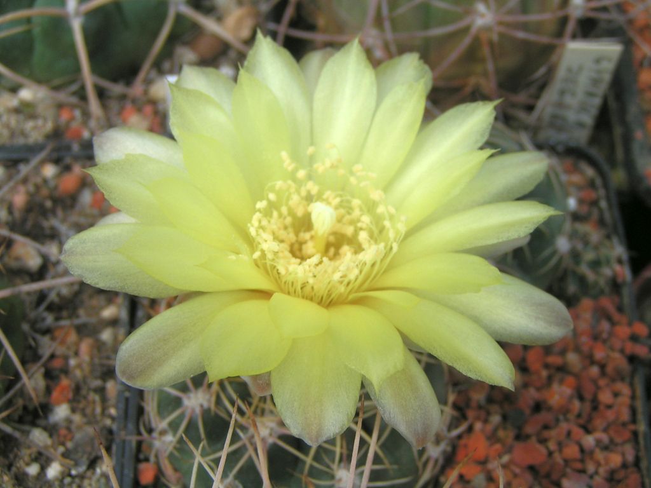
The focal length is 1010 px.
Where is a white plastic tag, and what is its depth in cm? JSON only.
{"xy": [576, 91], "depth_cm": 18.3}
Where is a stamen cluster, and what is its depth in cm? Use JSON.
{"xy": [323, 236], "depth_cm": 13.6}
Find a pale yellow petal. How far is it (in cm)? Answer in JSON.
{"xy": [475, 228], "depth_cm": 12.4}
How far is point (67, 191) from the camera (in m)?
0.17
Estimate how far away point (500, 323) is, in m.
0.12
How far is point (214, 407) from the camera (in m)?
0.13
